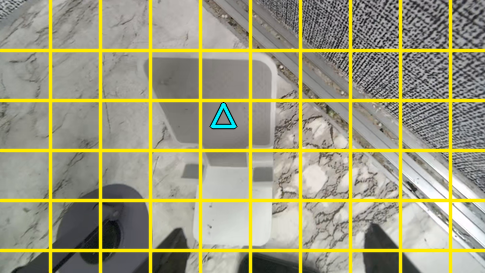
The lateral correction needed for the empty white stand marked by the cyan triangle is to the left.
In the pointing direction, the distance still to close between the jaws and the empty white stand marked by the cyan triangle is 5.2 centimeters.
